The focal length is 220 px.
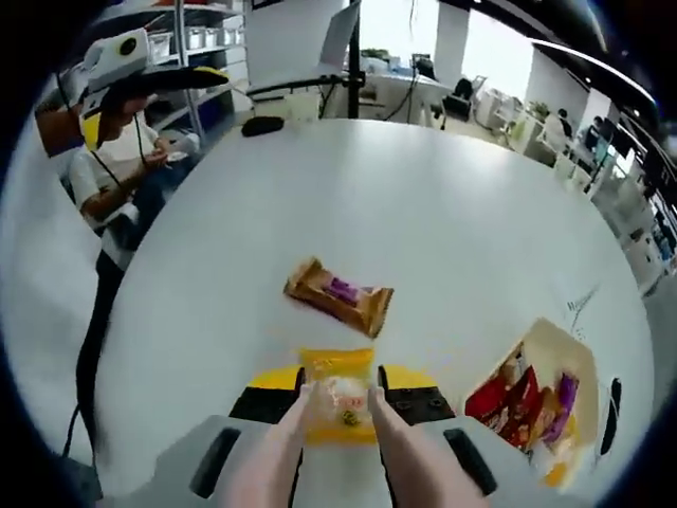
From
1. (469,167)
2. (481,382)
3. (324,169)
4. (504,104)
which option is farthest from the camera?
(504,104)

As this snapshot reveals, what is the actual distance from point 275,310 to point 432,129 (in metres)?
0.546

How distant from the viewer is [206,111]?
1.852m

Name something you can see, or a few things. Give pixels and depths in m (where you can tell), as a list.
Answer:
- brown wrapped bar (339, 296): 0.168 m
- yellow snack packet (341, 392): 0.129 m
- white table (444, 212): 0.260 m
- snack-filled container (542, 407)

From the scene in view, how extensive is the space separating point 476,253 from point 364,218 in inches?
5.34

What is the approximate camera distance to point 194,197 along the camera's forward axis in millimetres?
280

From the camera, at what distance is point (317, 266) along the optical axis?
18.5 cm

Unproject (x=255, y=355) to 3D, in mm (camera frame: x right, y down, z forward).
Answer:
(-69, 73, 157)

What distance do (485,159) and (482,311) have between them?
0.388m

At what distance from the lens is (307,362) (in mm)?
149

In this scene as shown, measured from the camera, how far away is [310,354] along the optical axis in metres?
0.154

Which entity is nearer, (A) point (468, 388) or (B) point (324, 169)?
(A) point (468, 388)

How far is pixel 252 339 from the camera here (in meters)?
0.164

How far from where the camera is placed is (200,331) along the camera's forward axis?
0.164 m

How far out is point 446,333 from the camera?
16.9 cm

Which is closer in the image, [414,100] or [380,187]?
[380,187]

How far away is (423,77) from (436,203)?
7.789ft

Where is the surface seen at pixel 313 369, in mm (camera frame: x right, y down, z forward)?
(-20, 75, 143)
